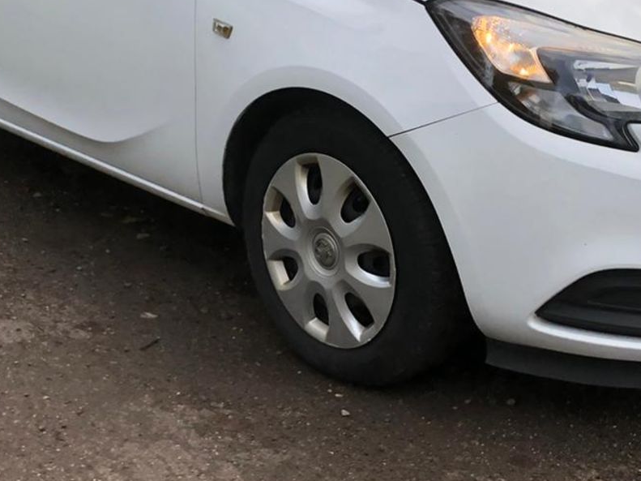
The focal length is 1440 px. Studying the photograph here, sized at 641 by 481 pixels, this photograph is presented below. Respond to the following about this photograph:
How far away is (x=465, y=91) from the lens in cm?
332

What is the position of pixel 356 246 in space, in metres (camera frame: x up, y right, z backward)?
(-0.02, 0.09, -3.65)

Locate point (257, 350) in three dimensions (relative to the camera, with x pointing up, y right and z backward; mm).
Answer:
(-311, -178, -4086)

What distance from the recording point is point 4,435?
3.61 m

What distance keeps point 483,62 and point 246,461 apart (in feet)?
3.64

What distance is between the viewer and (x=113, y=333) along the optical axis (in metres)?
4.20

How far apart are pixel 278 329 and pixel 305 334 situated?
0.18 meters

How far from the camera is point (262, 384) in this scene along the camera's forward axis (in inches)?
153

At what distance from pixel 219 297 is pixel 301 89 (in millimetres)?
1014

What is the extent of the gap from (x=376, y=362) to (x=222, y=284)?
0.99m

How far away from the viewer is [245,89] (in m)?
3.81

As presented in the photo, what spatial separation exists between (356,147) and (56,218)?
1895 mm

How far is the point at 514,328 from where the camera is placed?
342 centimetres

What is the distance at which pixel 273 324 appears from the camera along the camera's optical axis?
4.20 m

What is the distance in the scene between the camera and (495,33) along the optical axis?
3331mm

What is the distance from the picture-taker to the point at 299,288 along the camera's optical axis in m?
3.85

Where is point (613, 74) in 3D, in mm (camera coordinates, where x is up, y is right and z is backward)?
(378, 668, -3247)
